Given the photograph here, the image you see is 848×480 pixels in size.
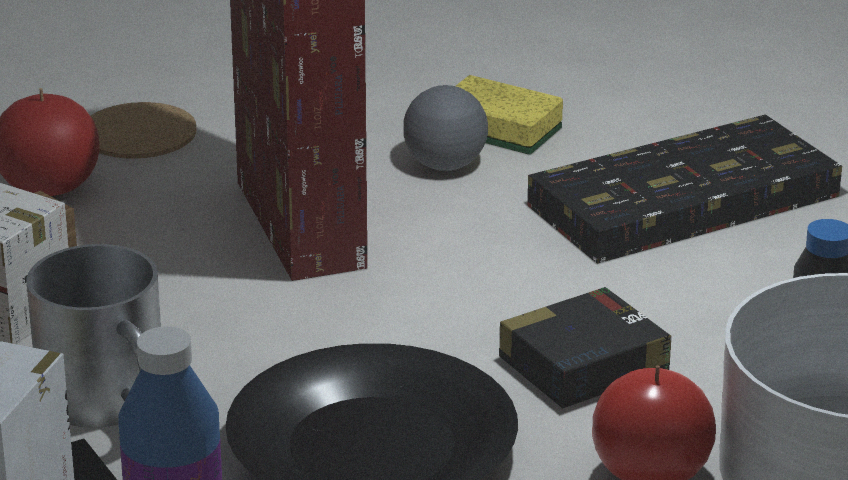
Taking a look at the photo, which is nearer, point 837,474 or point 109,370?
point 837,474

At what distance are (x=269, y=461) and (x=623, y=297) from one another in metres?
0.326

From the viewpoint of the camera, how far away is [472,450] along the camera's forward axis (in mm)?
1453

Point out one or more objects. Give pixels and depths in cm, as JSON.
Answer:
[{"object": "ball", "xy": [445, 127], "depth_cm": 176.2}, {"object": "box", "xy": [682, 187], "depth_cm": 172.2}]

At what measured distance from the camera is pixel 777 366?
149.7 centimetres

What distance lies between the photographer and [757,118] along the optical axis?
5.982 ft

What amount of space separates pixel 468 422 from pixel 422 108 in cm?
36.3

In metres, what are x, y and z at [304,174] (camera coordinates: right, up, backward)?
(-0.084, 0.046, -1.615)

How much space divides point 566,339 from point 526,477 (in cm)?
12.5

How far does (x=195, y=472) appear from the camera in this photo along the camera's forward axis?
129.2cm

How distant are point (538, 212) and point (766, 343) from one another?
30.4cm

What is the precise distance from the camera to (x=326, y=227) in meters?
1.642

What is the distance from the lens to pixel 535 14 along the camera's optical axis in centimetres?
206.7

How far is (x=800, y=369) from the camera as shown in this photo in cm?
150.6

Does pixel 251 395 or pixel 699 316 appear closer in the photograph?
pixel 251 395

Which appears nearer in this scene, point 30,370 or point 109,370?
point 30,370

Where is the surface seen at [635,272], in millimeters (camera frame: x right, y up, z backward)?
(154, -24, -1667)

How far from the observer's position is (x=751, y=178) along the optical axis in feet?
5.692
